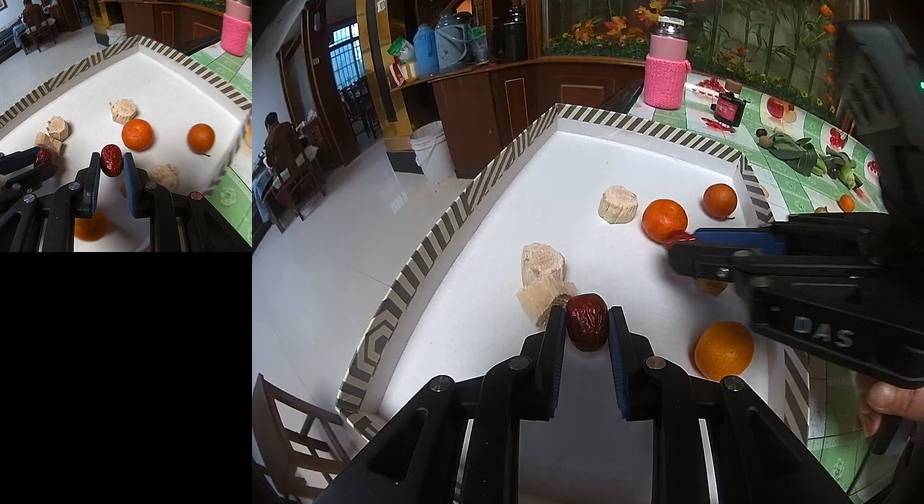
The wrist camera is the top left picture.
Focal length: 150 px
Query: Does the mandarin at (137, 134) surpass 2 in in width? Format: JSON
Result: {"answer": false}
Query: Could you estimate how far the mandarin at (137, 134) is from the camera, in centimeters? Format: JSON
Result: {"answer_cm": 13.7}
